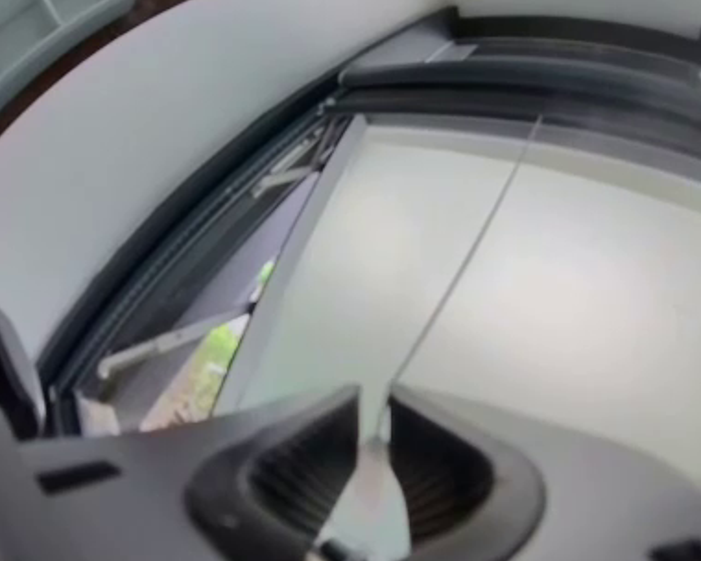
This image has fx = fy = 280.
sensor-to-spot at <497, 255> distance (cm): 37.9
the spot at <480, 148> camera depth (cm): 42.9
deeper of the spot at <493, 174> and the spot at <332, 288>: spot at <332, 288>
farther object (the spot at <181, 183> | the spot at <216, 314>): spot at <216, 314>
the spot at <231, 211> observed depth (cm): 44.5
